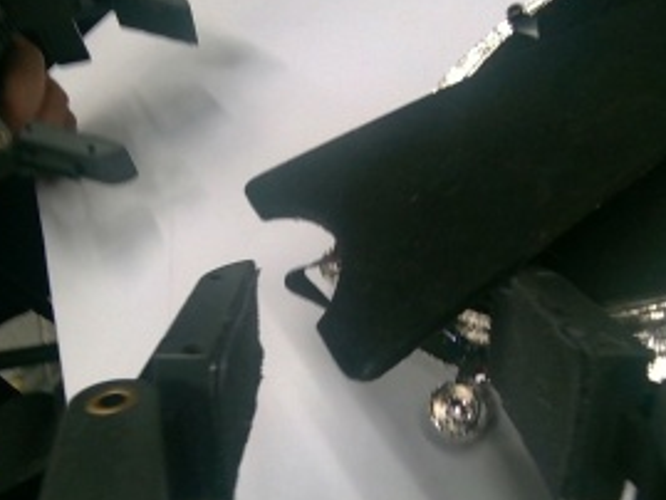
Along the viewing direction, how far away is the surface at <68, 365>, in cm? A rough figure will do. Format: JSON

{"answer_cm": 21}

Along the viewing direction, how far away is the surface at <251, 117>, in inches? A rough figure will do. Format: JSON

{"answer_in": 10}

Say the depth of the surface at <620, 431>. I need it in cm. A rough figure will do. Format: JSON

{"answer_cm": 7}

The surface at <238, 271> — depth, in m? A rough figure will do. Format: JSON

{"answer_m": 0.10}

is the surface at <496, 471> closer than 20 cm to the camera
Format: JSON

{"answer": true}

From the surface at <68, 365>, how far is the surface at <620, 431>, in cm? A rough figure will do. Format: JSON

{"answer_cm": 20}

